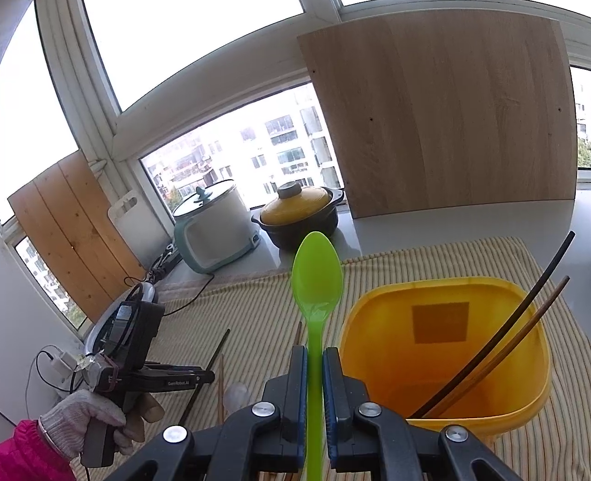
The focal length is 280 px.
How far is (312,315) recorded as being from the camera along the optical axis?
4.86 inches

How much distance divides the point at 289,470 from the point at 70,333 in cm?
76.5

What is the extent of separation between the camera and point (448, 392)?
175mm

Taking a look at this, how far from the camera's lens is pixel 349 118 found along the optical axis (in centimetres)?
50.8

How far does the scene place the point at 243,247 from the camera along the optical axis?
0.636m

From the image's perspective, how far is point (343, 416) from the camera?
6.8 centimetres

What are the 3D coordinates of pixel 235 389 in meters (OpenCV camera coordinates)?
(-0.083, 0.195, 0.335)

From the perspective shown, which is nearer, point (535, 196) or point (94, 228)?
point (535, 196)

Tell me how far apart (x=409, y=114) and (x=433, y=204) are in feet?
0.634

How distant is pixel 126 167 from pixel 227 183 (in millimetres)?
397

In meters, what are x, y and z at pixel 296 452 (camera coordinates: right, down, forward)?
(0.000, 0.054, 0.059)

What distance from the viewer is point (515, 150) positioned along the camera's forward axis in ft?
1.380

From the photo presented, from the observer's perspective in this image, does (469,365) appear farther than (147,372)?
No

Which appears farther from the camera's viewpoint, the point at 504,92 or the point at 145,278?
the point at 145,278

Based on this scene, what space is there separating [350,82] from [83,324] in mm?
857

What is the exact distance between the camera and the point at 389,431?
0.061 m

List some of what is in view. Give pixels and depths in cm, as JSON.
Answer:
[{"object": "yellow lid", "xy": [298, 216], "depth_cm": 53.1}, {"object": "green plastic spoon", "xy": [316, 276], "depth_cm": 13.0}, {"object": "wooden board", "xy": [440, 115], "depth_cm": 44.6}, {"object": "teal rice cooker", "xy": [215, 229], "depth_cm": 58.8}, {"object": "black chopstick", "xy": [507, 325], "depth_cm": 14.8}, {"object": "yellow bin", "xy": [440, 350], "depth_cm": 22.4}]

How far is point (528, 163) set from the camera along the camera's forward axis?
0.420 m
